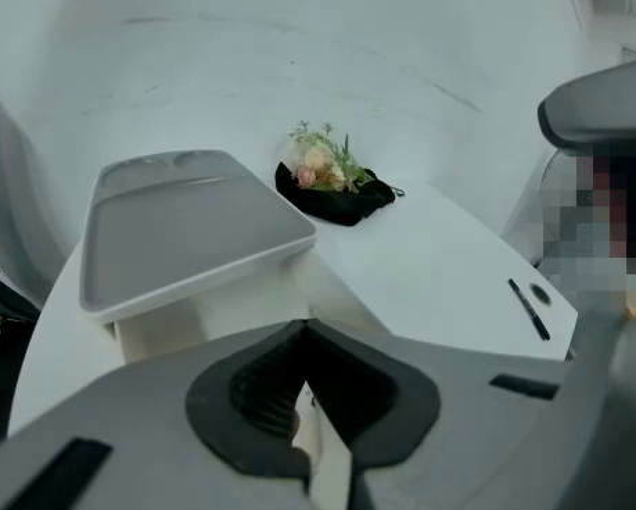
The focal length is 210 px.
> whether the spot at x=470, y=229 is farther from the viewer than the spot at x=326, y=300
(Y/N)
Y
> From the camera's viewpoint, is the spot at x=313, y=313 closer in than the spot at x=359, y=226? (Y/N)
Y
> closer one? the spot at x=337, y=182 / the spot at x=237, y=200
the spot at x=237, y=200
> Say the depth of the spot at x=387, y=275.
approximately 309 mm
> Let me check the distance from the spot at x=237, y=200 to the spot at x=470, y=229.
approximately 576 mm
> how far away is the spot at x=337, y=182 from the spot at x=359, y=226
approximately 101 mm
